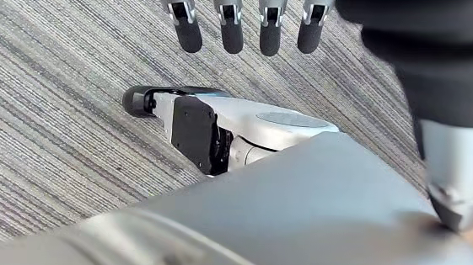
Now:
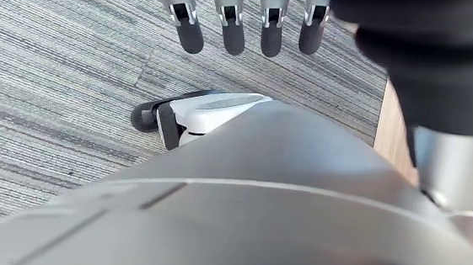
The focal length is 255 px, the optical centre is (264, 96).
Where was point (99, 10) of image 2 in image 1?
hidden
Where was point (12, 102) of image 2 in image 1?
[88, 86]
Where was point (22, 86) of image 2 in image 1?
[102, 73]
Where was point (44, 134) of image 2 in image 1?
[107, 124]
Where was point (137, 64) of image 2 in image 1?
[207, 78]
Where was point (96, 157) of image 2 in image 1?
[146, 160]
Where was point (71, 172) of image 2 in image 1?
[119, 168]
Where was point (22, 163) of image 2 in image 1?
[79, 147]
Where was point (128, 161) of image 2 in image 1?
[173, 171]
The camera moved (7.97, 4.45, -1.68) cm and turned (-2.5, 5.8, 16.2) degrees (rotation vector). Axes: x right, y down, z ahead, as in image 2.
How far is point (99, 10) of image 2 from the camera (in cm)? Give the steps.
Match in image 1: hidden, so can't triangulate
Depth ≈ 48.4 cm
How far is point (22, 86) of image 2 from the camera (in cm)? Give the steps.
Match in image 1: (102, 73)
Lens distortion: small
With the camera's turn undone = (102, 73) rotated by (2.5, -5.8, -16.2) degrees = (62, 113)
Disparity in x = 62 - 22 = 40 px
Pixels from centre = 62 - 264 = -202 px
Depth = (focal length * move right - pixels from centre * move ahead) / disparity = (255 * 7.97 - (-202) * (-1.68)) / 40 = (2032.35 - 339.36) / 40 = 1692.99 / 40 = 42.3 cm
